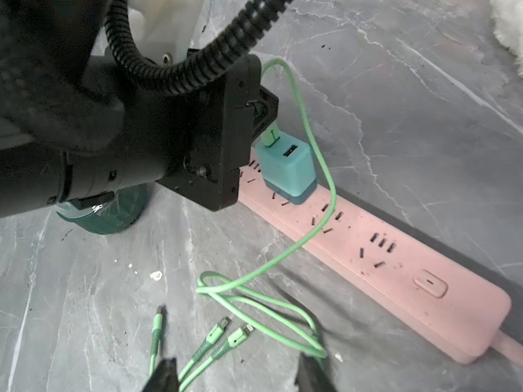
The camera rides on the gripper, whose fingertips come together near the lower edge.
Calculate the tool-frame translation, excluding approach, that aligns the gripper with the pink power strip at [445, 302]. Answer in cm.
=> Right: 12.8 centimetres / down: 5.9 centimetres.
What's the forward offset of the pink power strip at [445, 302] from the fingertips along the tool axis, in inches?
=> 3.4 inches.
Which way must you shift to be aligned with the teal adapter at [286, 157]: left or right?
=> Right.
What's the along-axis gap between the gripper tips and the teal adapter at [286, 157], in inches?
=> 6.4 inches.
